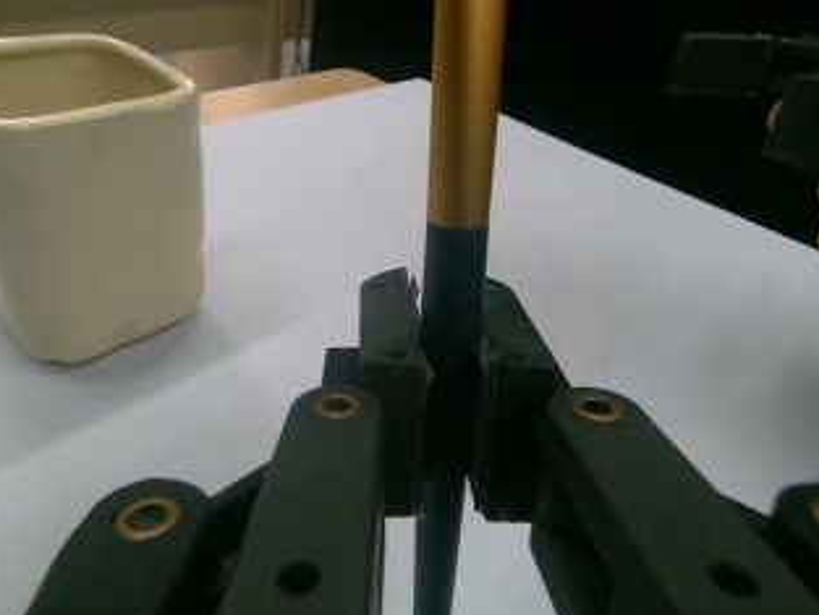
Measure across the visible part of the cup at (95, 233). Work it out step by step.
True size ~ 12.8 cm
Opposite edges: (36, 36), (129, 342)
Apparent size = sqrt((129 - 36)**2 + (342 - 36)**2) = 320 px
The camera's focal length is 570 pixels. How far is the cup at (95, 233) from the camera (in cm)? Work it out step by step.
Depth = focal length * true size / apparent size = 570 * 12.8 / 320 = 22.8 cm
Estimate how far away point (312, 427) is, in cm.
7.0
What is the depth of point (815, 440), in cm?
27.4
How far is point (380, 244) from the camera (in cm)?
34.9
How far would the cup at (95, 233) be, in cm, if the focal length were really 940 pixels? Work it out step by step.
Depth = focal length * true size / apparent size = 940 * 12.8 / 320 = 37.6 cm
